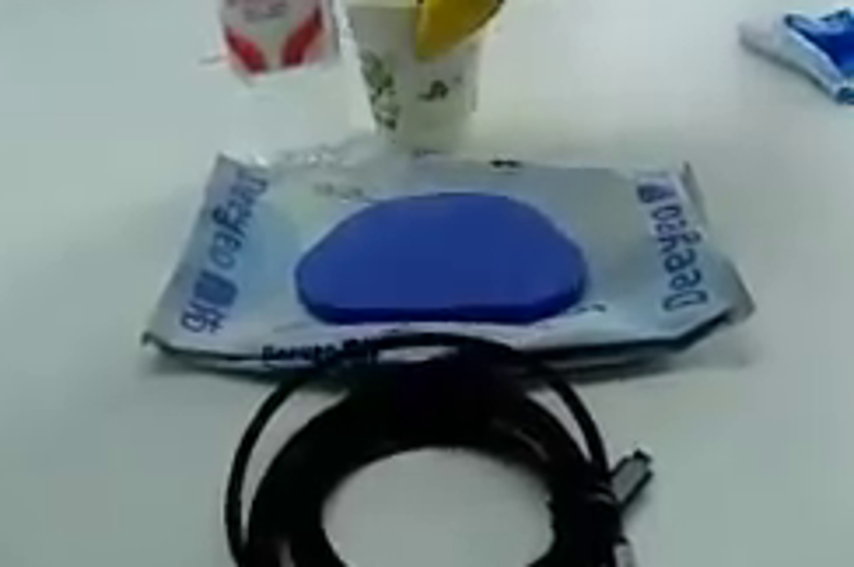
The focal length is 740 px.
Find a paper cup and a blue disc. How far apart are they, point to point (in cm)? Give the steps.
Paper cup: at (418, 96), depth ≈ 34.3 cm
Blue disc: at (470, 257), depth ≈ 28.4 cm
Difference across the image ≈ 8.5 cm
Depth difference = 34.3 − 28.4 = 5.9 cm
Total distance = √(difference across the image² + depth difference²) = √(8.5² + 5.9²) = 10.3 cm
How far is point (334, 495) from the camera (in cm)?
21.8
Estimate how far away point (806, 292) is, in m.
0.277
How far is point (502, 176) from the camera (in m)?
0.324
